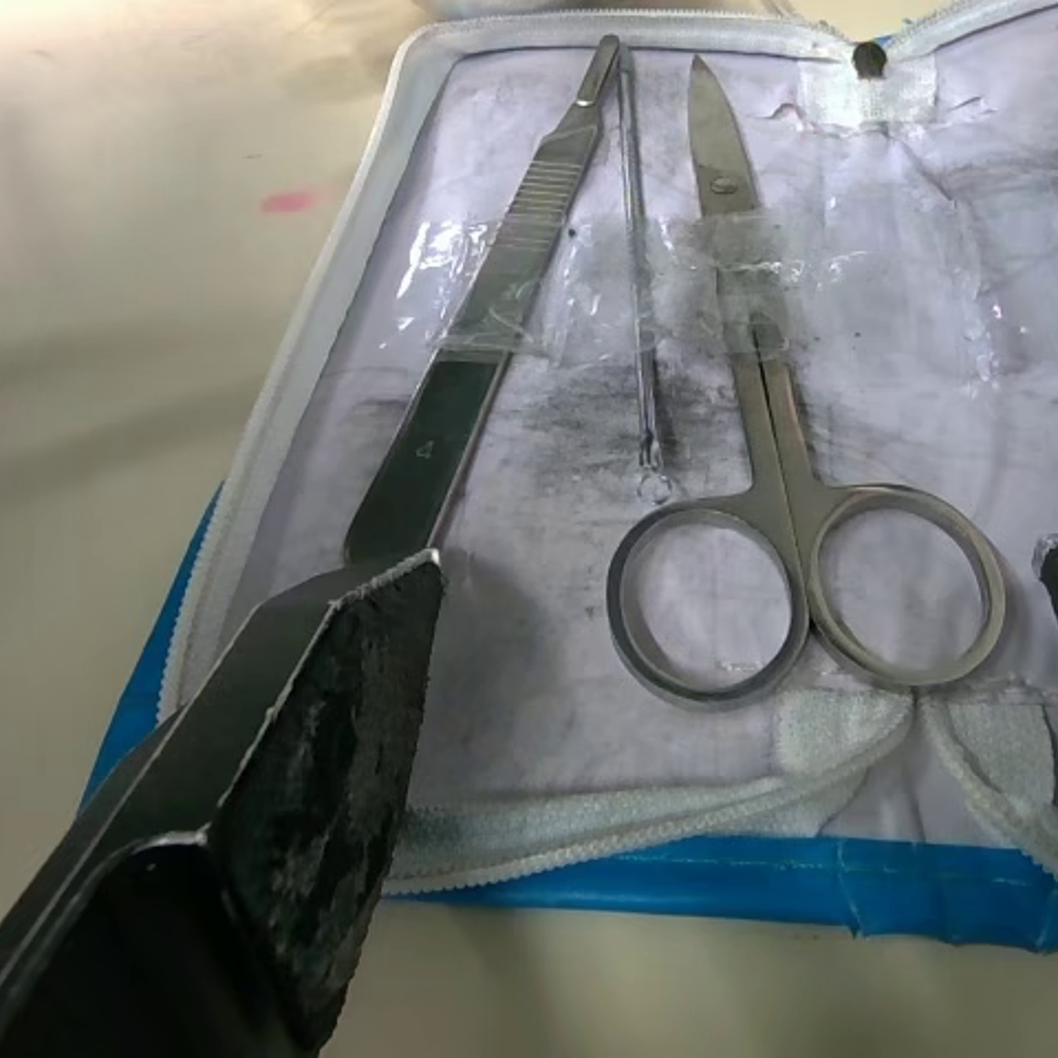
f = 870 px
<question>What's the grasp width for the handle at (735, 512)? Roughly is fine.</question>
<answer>Close to 2 cm.</answer>
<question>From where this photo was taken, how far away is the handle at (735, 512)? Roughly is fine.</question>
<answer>Approximately 10 cm.</answer>
